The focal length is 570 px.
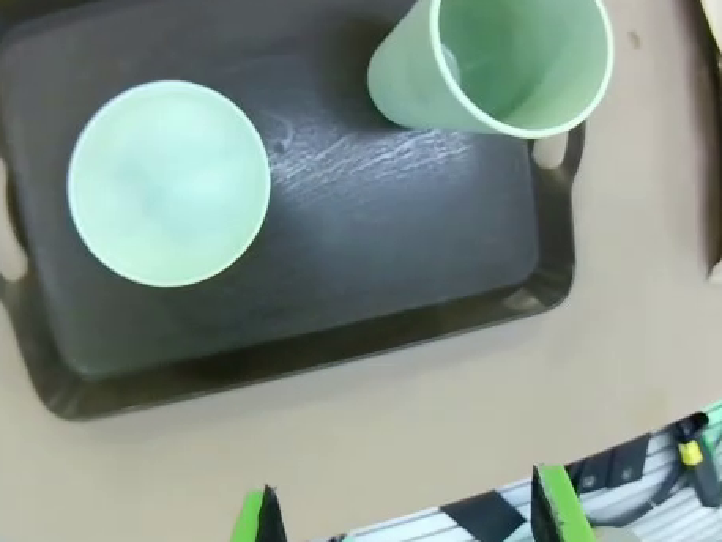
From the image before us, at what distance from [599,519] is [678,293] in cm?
32.2

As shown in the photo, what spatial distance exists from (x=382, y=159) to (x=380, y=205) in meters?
0.033

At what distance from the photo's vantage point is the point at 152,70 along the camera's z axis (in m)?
0.336

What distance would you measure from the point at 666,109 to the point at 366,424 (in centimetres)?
40.0

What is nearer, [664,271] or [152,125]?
[152,125]

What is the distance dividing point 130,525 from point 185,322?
0.587 feet

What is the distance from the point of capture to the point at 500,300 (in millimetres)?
448

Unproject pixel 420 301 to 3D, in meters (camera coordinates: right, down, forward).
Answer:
(0.045, 0.023, 0.431)

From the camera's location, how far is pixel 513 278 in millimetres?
456

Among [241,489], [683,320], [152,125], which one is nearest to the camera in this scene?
[152,125]

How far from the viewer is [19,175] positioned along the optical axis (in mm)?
321

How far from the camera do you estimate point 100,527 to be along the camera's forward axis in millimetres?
388

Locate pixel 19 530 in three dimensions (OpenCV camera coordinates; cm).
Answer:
(-27.2, 20.3, 36.5)

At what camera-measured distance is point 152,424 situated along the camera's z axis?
38.7 cm

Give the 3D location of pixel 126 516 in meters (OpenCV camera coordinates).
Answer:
(-0.184, 0.191, 0.395)

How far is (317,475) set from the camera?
17.44 inches

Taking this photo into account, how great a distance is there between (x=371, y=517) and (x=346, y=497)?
0.036m

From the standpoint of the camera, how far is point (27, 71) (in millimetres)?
309

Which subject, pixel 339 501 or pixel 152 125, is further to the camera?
pixel 339 501

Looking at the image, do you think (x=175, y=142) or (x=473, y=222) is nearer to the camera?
(x=175, y=142)

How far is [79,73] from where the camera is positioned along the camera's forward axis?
0.321m

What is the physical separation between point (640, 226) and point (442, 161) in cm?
22.4

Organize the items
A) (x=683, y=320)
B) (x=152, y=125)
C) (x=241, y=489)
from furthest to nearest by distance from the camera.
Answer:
(x=683, y=320)
(x=241, y=489)
(x=152, y=125)
